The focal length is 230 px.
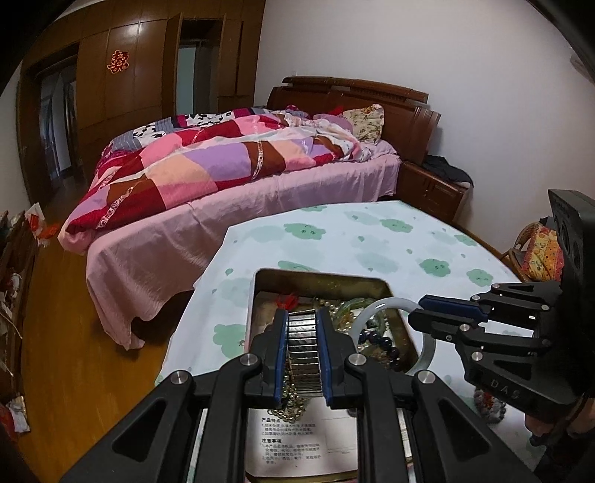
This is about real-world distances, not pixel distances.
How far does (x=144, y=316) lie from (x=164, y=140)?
0.76 meters

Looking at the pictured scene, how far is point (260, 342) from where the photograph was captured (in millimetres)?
90

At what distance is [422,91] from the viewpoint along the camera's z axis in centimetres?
135.0

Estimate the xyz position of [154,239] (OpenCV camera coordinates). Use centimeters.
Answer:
(-45.8, -5.2, 61.8)

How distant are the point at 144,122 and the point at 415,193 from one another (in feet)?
10.25

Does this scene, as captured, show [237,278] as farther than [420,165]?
No

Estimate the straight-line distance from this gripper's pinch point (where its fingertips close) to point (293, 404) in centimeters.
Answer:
8.9

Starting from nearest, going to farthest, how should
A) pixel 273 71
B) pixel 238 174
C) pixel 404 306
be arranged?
pixel 404 306, pixel 238 174, pixel 273 71

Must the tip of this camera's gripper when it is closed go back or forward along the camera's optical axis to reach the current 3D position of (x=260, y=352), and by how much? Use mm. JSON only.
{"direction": "back", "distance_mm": 47}

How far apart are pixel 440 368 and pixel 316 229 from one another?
27.9 cm

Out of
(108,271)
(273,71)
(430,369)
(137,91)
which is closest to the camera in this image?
(430,369)

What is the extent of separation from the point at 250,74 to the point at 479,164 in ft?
10.52

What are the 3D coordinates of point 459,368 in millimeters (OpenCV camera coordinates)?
(193, 135, 203)

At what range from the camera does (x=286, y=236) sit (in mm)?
353

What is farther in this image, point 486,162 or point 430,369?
point 486,162

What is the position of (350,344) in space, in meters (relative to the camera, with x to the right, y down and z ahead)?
(0.021, 0.037, 0.090)

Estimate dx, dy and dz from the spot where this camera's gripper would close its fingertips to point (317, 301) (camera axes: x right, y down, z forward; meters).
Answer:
(0.021, 0.018, 0.131)

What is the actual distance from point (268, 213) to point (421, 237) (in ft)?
2.08

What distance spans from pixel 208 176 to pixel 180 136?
0.37 meters

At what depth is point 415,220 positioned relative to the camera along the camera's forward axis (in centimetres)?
44.9

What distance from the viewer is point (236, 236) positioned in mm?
358

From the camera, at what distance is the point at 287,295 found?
0.834ft

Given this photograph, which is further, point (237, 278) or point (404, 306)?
point (237, 278)

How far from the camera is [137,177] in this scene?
0.66m

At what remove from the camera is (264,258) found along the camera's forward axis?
1.023 feet

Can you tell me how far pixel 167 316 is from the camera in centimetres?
86.8

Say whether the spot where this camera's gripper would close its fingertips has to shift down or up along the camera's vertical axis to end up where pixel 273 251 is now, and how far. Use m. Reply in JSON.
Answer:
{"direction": "up", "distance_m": 0.041}
